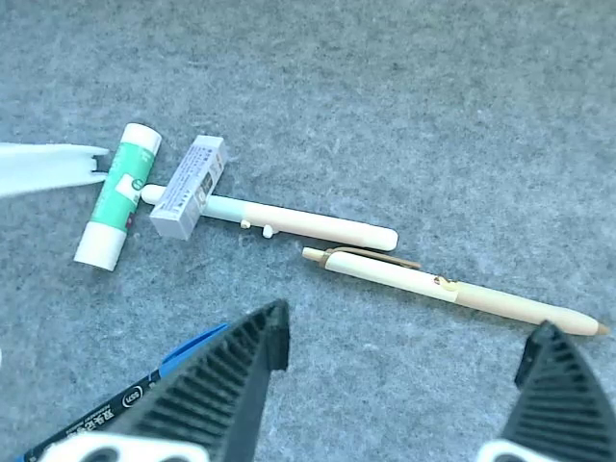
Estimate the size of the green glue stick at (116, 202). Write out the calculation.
True size ≈ 7.9 cm
Edge pixels: (93, 264), (146, 127)
Size in pixels = √((146 - 93)² + (264 - 127)²) = 147 px
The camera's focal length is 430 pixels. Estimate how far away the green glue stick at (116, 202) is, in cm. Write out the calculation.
Distance = focal length × true size / size in pixels = 430 × 7.9 / 147 = 23.1 cm
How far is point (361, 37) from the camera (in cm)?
25.8
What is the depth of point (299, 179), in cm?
23.5
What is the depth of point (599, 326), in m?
0.194
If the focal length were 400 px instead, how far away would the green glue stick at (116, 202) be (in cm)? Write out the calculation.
Distance = focal length × true size / size in pixels = 400 × 7.9 / 147 = 21.5 cm
